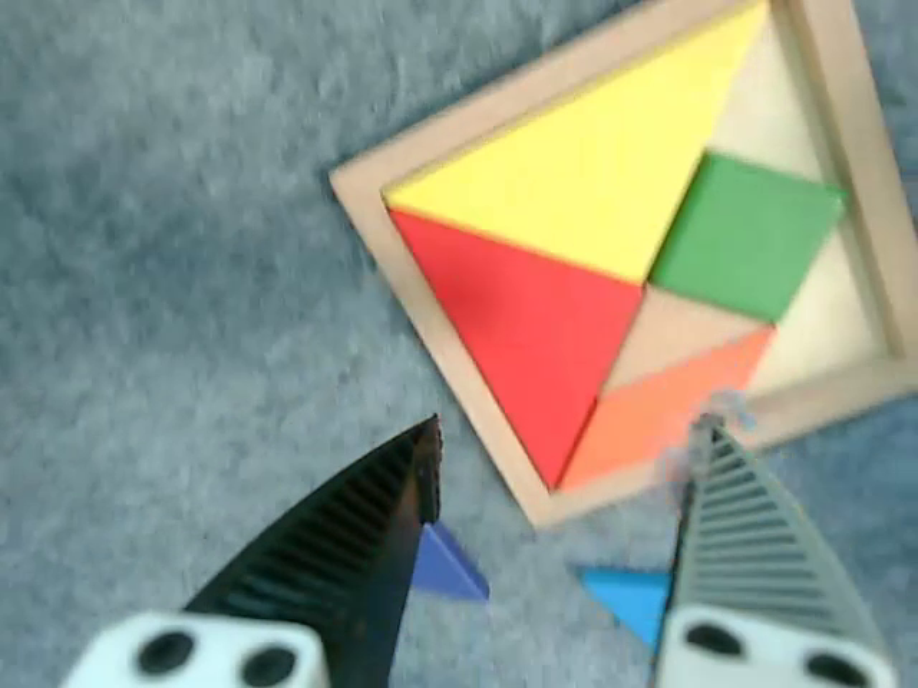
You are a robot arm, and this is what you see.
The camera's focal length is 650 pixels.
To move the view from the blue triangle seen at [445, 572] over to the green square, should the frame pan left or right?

Right.

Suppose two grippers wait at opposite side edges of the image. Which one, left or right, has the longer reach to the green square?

Left.

